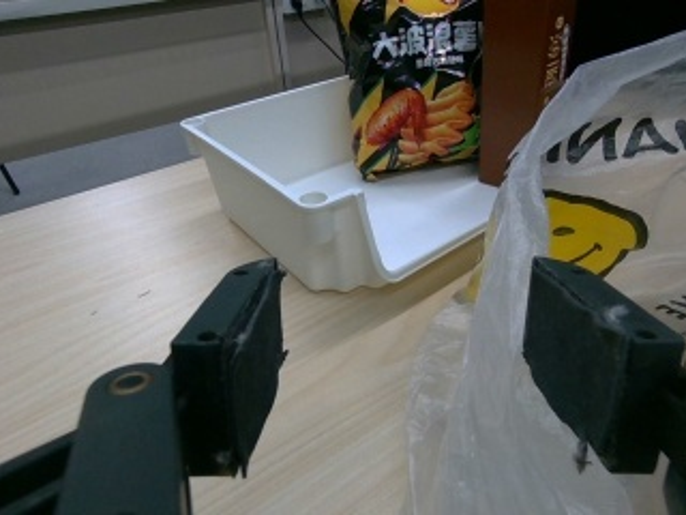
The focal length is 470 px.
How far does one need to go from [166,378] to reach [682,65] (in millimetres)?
242

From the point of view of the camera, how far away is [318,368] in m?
0.262

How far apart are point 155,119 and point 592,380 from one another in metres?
1.605

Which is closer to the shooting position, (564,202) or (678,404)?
(678,404)

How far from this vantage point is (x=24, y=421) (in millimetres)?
248

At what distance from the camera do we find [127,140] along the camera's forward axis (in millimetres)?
2225

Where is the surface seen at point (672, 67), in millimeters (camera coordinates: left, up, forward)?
(-145, 84, 196)

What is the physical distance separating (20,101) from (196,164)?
3.620 ft

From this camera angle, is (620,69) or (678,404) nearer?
(678,404)

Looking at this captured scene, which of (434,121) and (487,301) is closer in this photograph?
(487,301)

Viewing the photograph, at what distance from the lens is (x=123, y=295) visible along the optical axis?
0.328 meters

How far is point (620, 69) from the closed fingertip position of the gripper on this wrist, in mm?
145

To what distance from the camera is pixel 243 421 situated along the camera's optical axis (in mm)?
75

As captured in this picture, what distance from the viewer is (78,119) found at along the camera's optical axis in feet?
4.501

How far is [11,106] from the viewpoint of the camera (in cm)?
127.8

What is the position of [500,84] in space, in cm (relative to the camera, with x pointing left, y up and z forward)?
(-12.5, 13.7, 36.3)

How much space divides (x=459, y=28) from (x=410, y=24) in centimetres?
4.0

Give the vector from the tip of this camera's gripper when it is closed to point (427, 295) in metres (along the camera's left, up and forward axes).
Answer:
(-0.040, -0.017, 0.192)

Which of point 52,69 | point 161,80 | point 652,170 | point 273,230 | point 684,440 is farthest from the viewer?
point 161,80

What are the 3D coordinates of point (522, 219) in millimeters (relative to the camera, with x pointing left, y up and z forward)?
(-49, 10, 125)

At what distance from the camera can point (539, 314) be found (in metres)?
0.092

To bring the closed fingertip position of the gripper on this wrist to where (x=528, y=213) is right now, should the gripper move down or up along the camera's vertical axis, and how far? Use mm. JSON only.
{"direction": "up", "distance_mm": 20}

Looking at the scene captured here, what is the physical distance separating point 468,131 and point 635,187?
0.623 feet

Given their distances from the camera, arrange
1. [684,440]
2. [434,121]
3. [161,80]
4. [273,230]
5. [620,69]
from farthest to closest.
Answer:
[161,80], [434,121], [273,230], [620,69], [684,440]

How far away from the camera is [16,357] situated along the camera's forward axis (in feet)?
0.939

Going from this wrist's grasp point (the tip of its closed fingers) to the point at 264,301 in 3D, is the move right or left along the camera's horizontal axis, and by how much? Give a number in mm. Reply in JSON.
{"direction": "left", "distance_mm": 31}

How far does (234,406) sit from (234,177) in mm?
272
